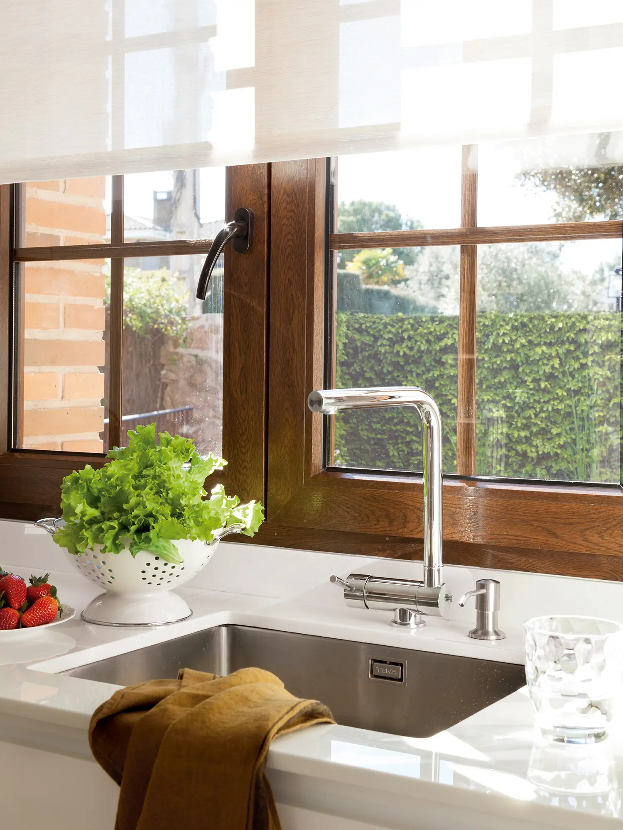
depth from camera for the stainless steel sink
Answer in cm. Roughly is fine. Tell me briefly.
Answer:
Approximately 184 centimeters.
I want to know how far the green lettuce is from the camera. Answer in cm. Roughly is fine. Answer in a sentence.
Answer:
That's 181 centimeters.
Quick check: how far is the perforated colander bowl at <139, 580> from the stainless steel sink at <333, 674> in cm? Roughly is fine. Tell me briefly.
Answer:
28 centimeters or so.
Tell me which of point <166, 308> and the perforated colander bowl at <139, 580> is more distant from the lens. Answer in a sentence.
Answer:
The farther one is point <166, 308>.
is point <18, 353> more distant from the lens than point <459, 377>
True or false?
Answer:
true
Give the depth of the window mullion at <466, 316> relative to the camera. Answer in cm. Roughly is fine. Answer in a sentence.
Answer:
It's about 195 centimeters away.
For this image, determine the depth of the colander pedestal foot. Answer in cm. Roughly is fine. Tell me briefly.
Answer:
Around 185 centimeters.
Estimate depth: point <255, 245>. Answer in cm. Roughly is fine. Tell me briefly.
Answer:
209 centimeters or so.
